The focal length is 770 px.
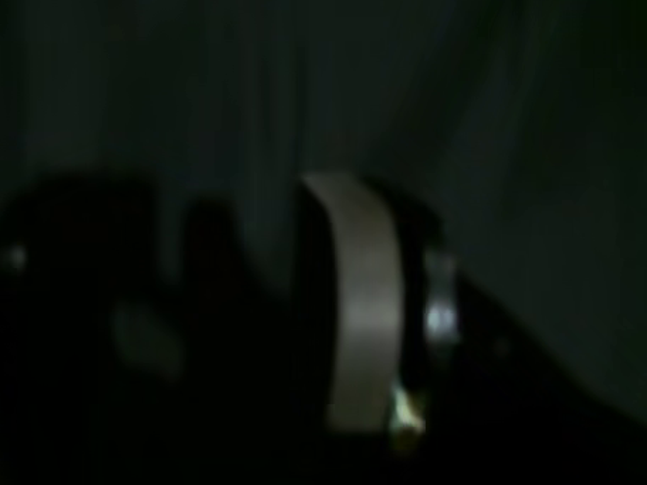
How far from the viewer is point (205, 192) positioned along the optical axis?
25.4 centimetres

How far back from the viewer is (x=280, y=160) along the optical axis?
254 mm

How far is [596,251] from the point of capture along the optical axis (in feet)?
0.801

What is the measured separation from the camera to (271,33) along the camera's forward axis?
263mm

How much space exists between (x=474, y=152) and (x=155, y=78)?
108 mm

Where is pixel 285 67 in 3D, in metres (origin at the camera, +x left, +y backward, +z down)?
(0.014, -0.261, -0.058)

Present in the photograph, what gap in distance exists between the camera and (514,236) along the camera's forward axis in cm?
24.6

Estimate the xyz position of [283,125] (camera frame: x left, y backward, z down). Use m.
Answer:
(0.014, -0.257, -0.038)

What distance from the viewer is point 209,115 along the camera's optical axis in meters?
0.259

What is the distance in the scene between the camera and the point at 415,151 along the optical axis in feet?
0.828

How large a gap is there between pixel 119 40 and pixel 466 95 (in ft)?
0.386

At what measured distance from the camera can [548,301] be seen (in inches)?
9.54

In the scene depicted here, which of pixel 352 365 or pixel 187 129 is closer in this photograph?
pixel 352 365

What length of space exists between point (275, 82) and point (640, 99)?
11.1 cm

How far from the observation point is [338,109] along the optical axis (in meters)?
0.257

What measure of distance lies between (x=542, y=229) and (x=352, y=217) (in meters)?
0.166

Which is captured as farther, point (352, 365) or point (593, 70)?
point (593, 70)

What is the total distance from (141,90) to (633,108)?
0.156m

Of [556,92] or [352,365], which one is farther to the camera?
[556,92]

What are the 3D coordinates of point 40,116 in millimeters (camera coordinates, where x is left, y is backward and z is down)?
(99, -262, -44)

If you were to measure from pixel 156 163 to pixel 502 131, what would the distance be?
0.365ft
